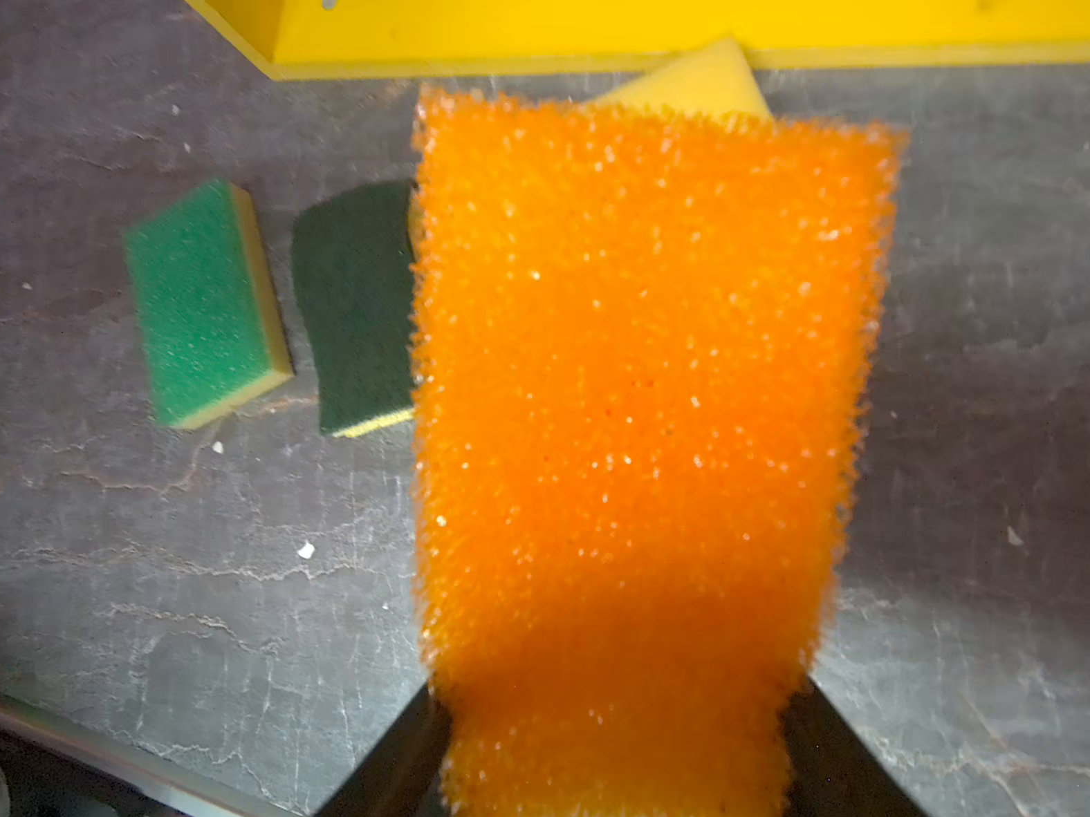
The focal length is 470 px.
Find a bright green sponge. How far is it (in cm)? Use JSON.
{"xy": [216, 350], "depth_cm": 24.2}
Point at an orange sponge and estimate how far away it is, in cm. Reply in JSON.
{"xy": [649, 269], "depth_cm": 6.7}
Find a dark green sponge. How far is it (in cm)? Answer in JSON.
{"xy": [350, 237], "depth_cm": 23.1}
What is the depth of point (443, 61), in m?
0.254
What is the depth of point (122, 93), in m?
0.308
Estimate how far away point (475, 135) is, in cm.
6.6
